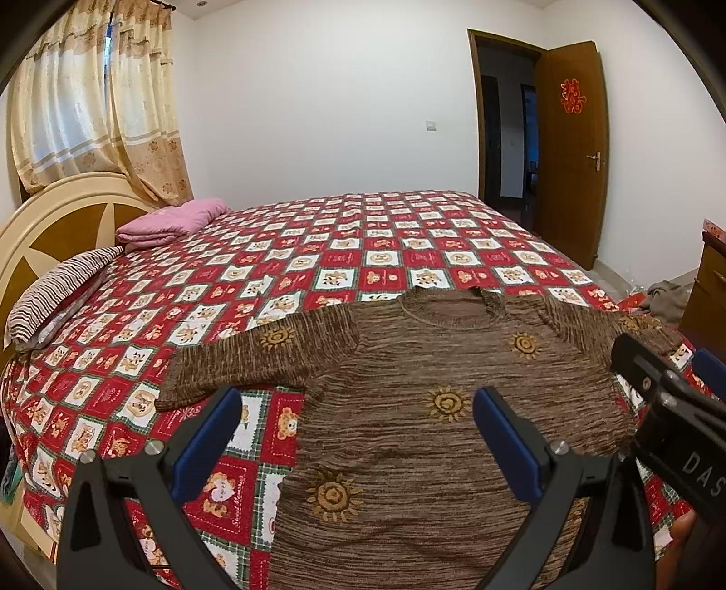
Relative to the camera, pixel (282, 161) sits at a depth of 77.4 inches.
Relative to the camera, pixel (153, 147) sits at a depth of 48.8 inches.
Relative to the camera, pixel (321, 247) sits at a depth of 28.8 inches.
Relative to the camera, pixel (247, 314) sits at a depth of 19.5 inches.
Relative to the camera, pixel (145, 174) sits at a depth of 48.2 inches.
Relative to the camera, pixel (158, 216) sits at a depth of 45.1 inches.
